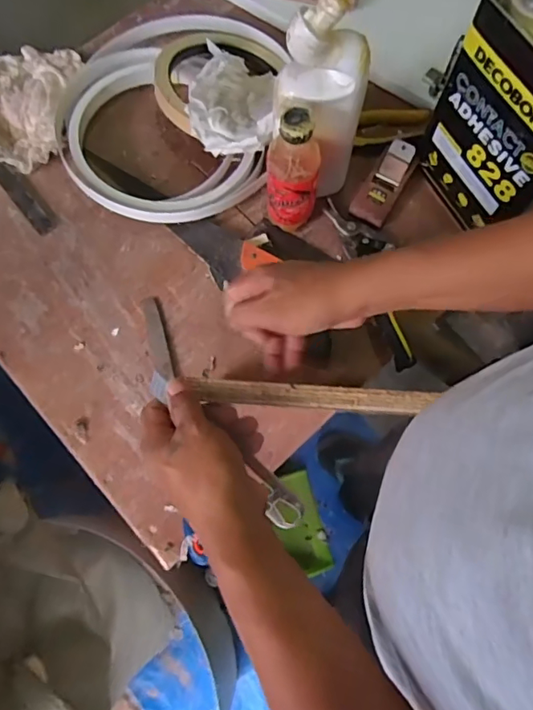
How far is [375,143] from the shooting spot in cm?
66.7

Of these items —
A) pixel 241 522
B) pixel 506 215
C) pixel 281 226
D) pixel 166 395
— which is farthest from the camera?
pixel 281 226

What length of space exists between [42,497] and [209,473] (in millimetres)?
1102

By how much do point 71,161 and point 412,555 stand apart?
0.584 meters

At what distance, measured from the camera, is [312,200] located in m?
0.583

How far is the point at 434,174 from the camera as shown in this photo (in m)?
0.636

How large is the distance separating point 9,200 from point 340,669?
24.45 inches

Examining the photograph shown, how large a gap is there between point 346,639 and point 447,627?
9.3 cm

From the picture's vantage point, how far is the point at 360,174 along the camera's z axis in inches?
26.22

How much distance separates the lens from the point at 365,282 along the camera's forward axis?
1.264 ft

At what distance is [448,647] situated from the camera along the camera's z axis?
0.875 ft

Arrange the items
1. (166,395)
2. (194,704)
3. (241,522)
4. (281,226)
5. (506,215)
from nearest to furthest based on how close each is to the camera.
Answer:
(241,522), (166,395), (506,215), (281,226), (194,704)

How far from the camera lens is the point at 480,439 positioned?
27.7 centimetres

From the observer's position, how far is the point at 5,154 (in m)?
0.658

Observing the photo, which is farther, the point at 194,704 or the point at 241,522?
the point at 194,704

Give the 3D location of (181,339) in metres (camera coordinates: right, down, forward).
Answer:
(-0.099, -0.019, 0.616)

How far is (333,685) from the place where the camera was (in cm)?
30.6

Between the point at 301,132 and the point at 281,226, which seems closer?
the point at 301,132

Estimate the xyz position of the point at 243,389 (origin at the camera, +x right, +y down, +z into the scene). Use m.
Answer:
(-0.019, 0.029, 0.449)

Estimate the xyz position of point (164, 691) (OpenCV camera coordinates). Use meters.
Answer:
(-0.226, 0.745, 1.197)

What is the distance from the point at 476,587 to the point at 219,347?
1.372ft

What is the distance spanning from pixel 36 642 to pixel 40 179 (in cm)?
69.8

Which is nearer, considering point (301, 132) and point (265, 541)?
point (265, 541)
